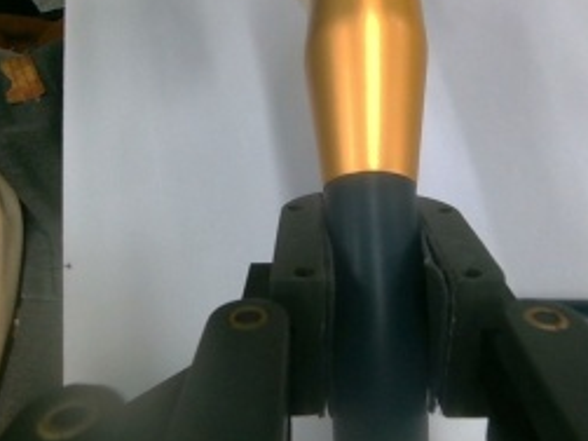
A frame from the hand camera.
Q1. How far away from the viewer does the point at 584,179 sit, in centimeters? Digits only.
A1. 16.3

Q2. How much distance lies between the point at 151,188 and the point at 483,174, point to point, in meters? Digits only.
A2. 0.119

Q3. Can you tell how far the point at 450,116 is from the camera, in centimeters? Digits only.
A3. 17.7

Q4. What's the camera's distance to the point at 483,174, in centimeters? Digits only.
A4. 17.0

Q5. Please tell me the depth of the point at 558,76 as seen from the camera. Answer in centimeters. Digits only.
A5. 17.3

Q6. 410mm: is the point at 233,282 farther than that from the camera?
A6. no

